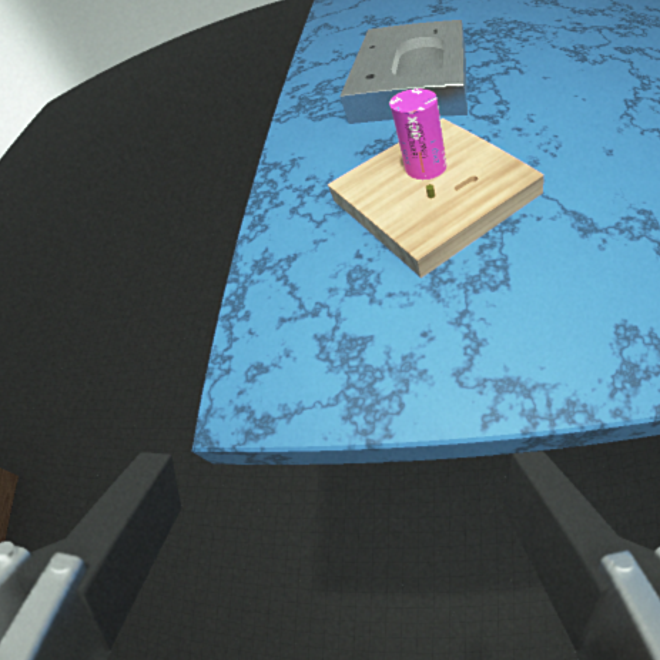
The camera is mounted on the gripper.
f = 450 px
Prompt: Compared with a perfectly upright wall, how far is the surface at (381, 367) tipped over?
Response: 90°

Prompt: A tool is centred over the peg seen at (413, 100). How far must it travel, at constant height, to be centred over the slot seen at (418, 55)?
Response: 16.9 centimetres

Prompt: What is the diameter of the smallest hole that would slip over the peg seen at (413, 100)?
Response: 3.0 centimetres

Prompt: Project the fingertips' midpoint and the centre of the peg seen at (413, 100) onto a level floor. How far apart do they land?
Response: 24.1 centimetres

